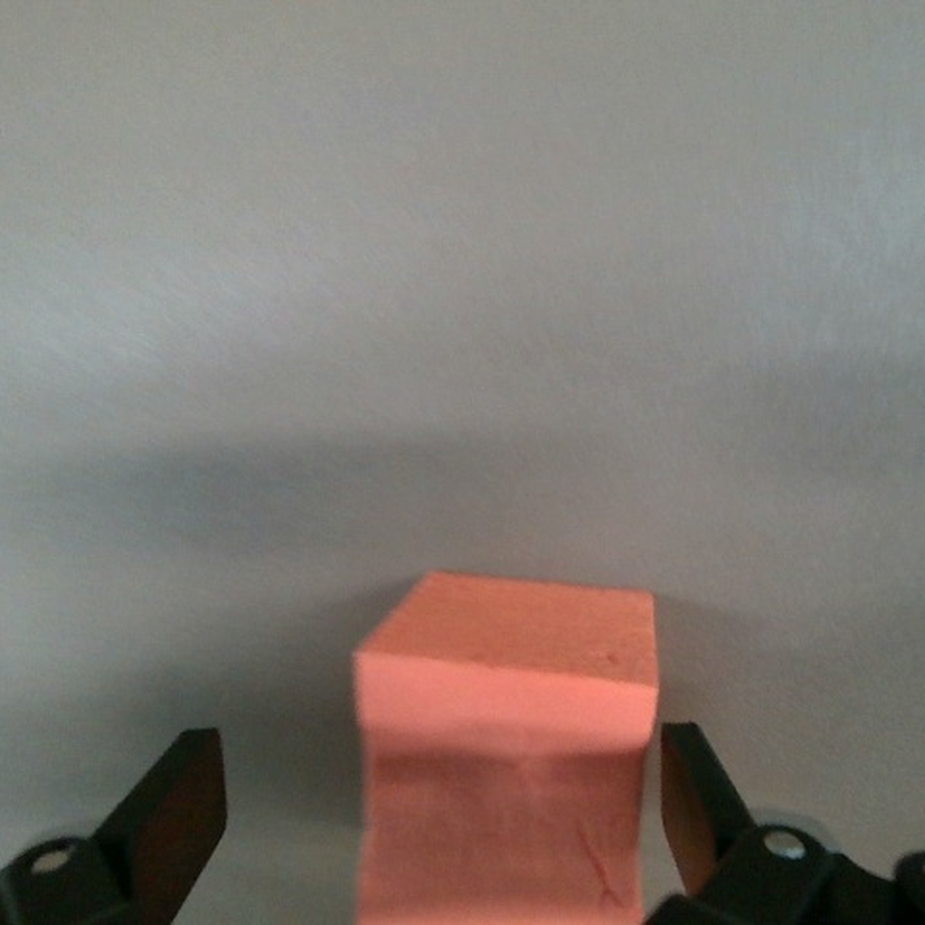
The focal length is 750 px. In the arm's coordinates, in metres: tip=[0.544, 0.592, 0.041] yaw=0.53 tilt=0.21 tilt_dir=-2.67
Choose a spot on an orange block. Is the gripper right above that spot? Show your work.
Orange block: at (507, 694)
Where the gripper would land: (443, 736)
Error right in the image: about 0.018 m
Error up in the image: about 0.019 m
Image right, in the arm's axes = (cos(yaw), sin(yaw)) = (cos(0.53), sin(0.53)) = (0.863, 0.506)
Image up, in the arm's axes = (-sin(yaw), cos(yaw)) = (-0.506, 0.863)
Move = error right * image right + error up * image up = 0.018 * (0.863, 0.506) + 0.019 * (-0.506, 0.863) = (0.006, 0.026) m
Goal = tip + move = (0.544, 0.592) + (0.006, 0.026) = (0.550, 0.618) m
Length of the move = sqrt(0.006^2 + 0.026^2) = 0.027 m
Lined up (within 0.02 m)? 0.027 >= 0.02, so no
